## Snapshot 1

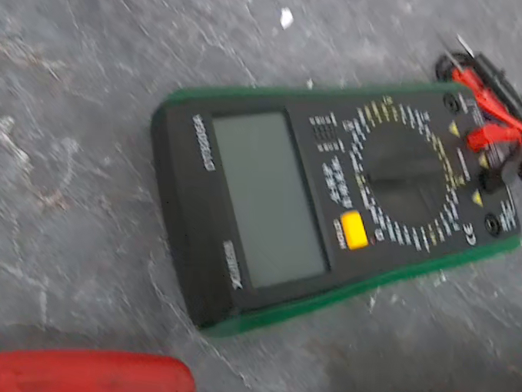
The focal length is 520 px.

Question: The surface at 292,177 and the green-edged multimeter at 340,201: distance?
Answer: 2.1 cm

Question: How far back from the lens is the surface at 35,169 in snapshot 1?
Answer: 18.2 cm

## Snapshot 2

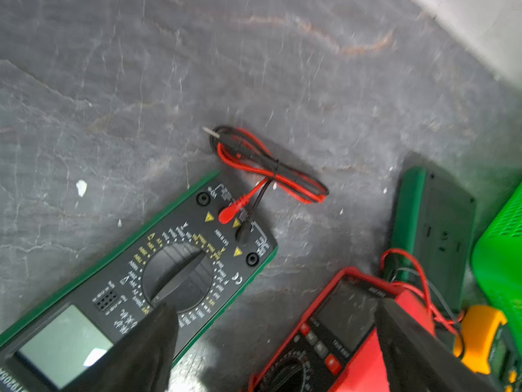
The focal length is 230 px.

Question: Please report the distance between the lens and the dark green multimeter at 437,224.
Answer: 21.5 cm

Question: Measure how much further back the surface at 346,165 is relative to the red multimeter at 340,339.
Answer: 6.7 cm

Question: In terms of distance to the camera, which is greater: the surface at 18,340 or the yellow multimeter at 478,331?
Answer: The yellow multimeter at 478,331

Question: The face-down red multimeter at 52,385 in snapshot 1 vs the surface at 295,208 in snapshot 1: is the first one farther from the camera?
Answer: No

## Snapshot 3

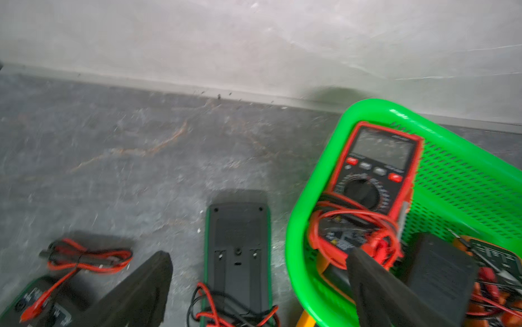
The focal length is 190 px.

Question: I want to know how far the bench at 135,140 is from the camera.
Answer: 30.5 cm

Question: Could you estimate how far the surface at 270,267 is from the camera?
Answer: 24.0 cm

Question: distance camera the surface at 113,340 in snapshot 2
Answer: 15.3 cm

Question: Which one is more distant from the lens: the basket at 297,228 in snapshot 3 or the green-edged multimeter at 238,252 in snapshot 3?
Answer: The green-edged multimeter

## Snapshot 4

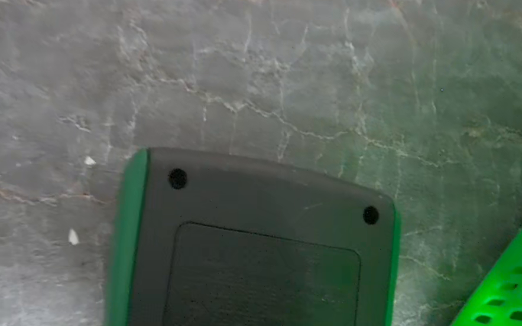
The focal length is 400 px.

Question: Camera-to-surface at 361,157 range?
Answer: 16.5 cm

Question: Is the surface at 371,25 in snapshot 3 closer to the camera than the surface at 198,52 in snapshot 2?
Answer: No

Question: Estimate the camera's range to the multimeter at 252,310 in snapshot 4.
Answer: 11.0 cm

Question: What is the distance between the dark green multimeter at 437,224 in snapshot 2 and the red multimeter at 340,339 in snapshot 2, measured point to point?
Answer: 14.6 cm

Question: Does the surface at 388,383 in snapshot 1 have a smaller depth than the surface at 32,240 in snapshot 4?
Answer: No

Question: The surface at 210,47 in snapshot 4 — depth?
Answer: 14.3 cm

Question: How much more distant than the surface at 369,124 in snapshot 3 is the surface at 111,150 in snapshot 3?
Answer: 4.5 cm

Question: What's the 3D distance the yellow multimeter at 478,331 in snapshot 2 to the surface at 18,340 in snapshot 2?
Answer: 37.7 cm

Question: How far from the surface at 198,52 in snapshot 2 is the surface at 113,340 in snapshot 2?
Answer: 20.6 cm

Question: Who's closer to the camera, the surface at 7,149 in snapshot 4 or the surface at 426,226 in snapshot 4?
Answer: The surface at 7,149 in snapshot 4

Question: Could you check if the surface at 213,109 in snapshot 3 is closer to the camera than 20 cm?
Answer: No

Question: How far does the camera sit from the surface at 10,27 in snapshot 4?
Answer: 11.5 cm

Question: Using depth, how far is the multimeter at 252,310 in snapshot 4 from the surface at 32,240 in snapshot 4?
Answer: 7.2 cm

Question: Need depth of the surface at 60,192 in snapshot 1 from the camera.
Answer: 18.4 cm

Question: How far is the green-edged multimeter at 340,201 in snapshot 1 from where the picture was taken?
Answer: 21.6 cm

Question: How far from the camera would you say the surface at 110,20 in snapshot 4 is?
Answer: 12.9 cm

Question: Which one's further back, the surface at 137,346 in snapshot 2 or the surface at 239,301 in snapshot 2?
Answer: The surface at 239,301 in snapshot 2

